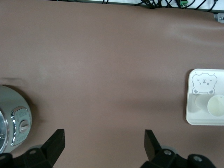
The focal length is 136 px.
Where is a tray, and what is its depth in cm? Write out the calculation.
Pixel: (206, 120)
Endpoints: (204, 69), (204, 124)
Apparent size = 124 - 69 = 55 px
Actual size ≈ 22.4 cm
Distance = focal length · actual size / apparent size = 136 · 22.4 / 55 = 55.4 cm
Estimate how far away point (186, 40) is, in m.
0.52
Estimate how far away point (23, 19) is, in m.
0.50
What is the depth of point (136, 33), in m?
0.52
